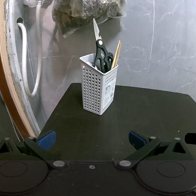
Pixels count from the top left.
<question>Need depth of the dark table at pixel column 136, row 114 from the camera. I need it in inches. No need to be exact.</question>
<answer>14 inches</answer>
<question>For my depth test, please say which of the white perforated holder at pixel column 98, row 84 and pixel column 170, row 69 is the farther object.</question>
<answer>pixel column 170, row 69</answer>
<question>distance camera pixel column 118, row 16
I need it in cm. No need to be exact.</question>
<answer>34 centimeters</answer>
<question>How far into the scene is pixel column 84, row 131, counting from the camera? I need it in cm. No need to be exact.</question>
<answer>30 centimeters</answer>
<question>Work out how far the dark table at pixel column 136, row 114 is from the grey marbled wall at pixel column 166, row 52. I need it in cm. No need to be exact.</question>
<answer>34 centimeters</answer>
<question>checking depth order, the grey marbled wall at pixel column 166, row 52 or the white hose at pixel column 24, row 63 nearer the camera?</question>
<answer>the white hose</answer>
